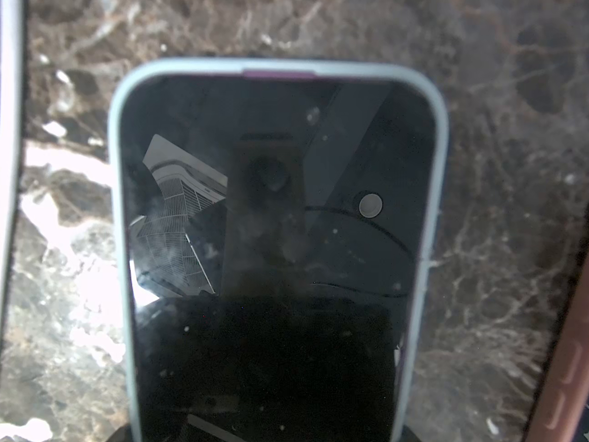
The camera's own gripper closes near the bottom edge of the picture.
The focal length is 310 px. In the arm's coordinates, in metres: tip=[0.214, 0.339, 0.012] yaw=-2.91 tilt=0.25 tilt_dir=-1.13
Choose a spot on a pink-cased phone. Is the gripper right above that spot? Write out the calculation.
Pink-cased phone: pixel (551, 431)
Going straight down, the gripper lands at: (259, 434)
Gap right in the image ≈ 0.085 m
Gap up in the image ≈ 0.007 m
Image right, in the arm's axes = (cos(yaw), sin(yaw)) = (cos(-2.91), sin(-2.91)) = (-0.973, -0.230)
Image up, in the arm's axes = (-sin(yaw), cos(yaw)) = (0.230, -0.973)
Move = gap right × image right + gap up × image up = 0.085 × (-0.973, -0.230) + 0.007 × (0.230, -0.973) = (-0.081, -0.026) m
New position = tip + move = (0.214, 0.339) + (-0.081, -0.026) = (0.133, 0.313) m
Distance to move = √((-0.081)² + (-0.026)²) = 0.085 m
Lined up (within 0.02 m)? 0.085 ≥ 0.02, so no
